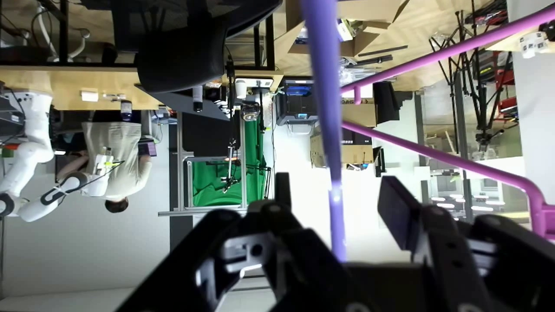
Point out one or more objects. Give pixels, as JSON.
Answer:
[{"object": "hanger", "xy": [324, 108]}]

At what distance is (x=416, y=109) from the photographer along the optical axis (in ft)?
16.78

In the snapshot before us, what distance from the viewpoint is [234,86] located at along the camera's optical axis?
1.78 meters

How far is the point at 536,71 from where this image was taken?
2087 millimetres

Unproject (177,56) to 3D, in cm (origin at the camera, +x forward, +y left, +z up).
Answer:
(82.4, 26.0, 26.3)

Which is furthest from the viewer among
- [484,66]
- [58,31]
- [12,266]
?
[12,266]

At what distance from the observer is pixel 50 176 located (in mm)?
3900

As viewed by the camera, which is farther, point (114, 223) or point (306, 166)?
point (306, 166)

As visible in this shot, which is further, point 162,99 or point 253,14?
point 162,99

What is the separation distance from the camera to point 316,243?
9.6 centimetres

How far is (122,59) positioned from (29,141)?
135.0cm

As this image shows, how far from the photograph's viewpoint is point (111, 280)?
4124 millimetres

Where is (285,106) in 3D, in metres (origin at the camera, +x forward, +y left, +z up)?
(4.223, -0.084, 0.683)

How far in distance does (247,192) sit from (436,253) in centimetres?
384.3

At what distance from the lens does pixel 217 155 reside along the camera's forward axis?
279.0 cm

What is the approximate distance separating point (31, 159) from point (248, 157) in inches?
86.93

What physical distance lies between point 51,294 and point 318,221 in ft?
11.94

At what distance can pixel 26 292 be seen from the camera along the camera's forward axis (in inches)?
156.93
